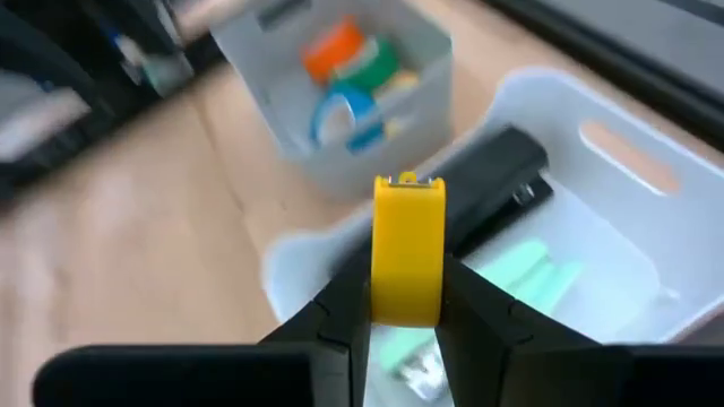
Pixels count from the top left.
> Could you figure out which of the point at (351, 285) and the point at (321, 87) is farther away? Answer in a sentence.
Between the point at (351, 285) and the point at (321, 87), the greater distance from the camera belongs to the point at (321, 87).
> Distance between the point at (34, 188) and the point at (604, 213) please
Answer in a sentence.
Going straight from the point at (34, 188) to the point at (604, 213) covers 58.1 centimeters.
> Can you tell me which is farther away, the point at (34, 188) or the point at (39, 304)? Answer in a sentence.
Of the point at (34, 188) and the point at (39, 304), the more distant from the viewpoint is the point at (34, 188).
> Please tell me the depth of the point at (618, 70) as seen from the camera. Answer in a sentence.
Seen from the camera, the point at (618, 70) lies at a depth of 26.8 centimeters.
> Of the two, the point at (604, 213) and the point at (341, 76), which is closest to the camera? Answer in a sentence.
Of the point at (604, 213) and the point at (341, 76), the camera is closer to the point at (604, 213).
